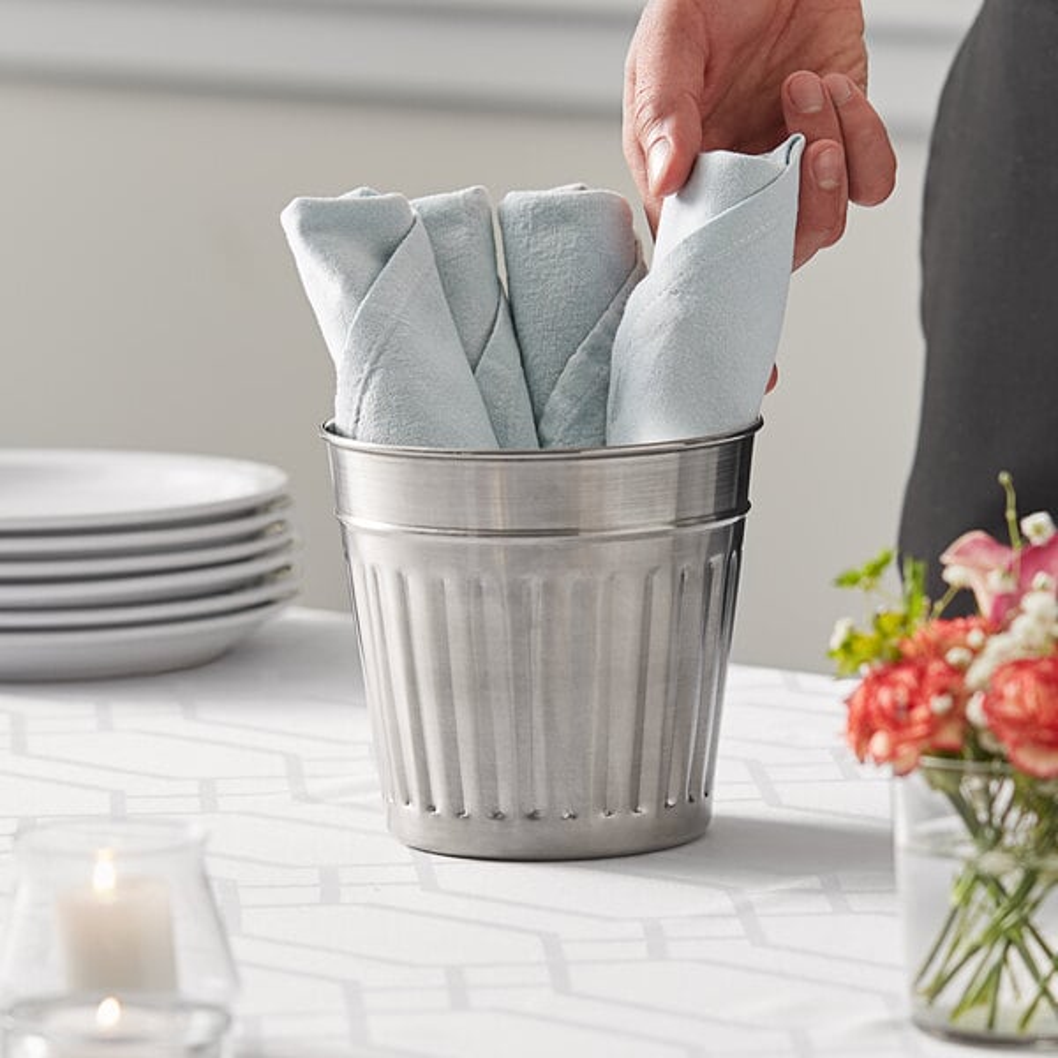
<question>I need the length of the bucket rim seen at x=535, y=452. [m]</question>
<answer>0.18</answer>
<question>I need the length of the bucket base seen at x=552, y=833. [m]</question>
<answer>0.13</answer>
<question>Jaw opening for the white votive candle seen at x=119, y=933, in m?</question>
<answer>0.04</answer>
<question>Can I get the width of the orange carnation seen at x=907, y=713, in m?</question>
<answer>0.04</answer>
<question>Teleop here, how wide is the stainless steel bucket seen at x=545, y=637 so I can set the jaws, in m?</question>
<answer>0.17</answer>
